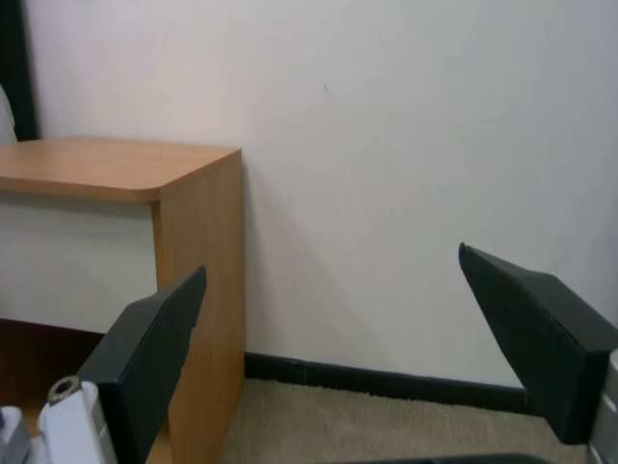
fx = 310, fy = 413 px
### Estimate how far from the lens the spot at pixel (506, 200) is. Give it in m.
0.638 m.

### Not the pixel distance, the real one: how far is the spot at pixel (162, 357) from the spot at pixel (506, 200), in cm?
roughly 71.4 cm

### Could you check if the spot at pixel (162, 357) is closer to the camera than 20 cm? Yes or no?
Yes

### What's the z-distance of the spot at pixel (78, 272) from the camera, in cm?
It's about 41.6 cm away.

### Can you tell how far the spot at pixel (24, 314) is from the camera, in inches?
Somewhere near 17.5 in.

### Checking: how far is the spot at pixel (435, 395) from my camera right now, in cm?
75.0 cm or so.

